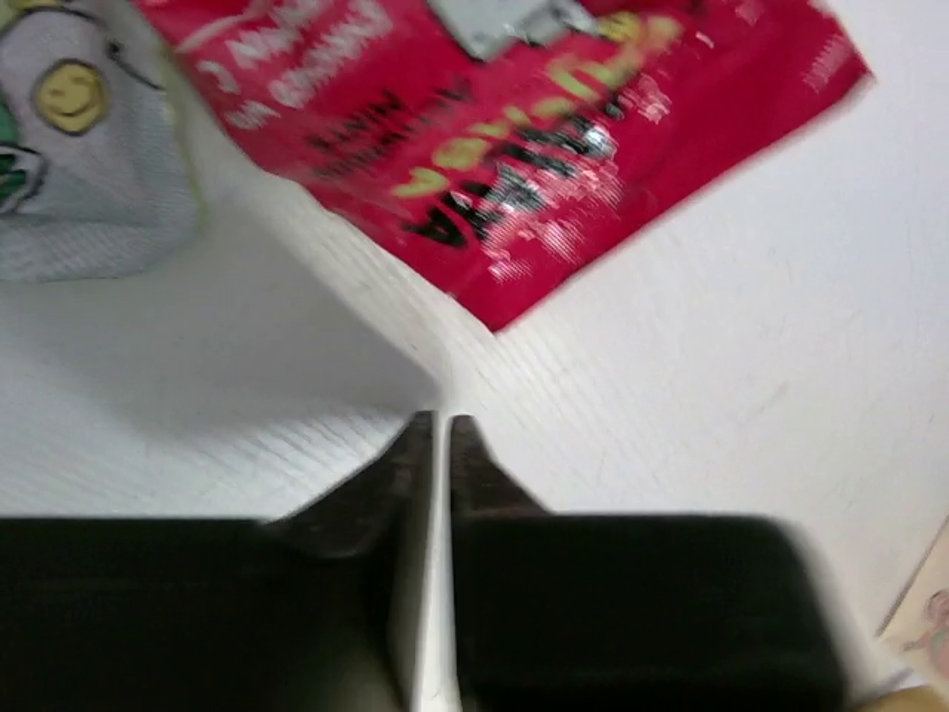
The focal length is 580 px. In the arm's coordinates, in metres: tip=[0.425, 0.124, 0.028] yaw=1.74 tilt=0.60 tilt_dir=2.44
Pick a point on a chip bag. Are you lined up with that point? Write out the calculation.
Chip bag: pixel (498, 171)
Going straight down, the gripper lands at: (436, 420)
Gap right in the image ~ 0.006 m
Gap up in the image ~ 0.065 m
Image right, in the arm's axes = (cos(yaw), sin(yaw)) = (cos(1.74), sin(1.74)) = (-0.168, 0.986)
Image up, in the arm's axes = (-sin(yaw), cos(yaw)) = (-0.986, -0.168)
Move = gap right * image right + gap up * image up = 0.006 * (-0.168, 0.986) + 0.065 * (-0.986, -0.168) = (-0.065, -0.005) m
Target = tip + move = (0.425, 0.124) + (-0.065, -0.005) = (0.360, 0.119) m
Length of the move = sqrt((-0.065)**2 + (-0.005)**2) = 0.065 m
Lined up (within 0.02 m)? 0.065 >= 0.02, so no
